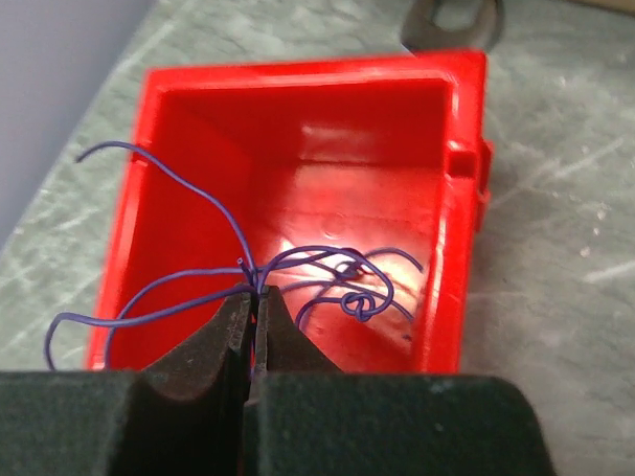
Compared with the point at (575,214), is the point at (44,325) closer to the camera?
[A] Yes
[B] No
B
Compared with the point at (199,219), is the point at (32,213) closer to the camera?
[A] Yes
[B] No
B
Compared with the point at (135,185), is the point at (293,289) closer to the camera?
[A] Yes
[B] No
B
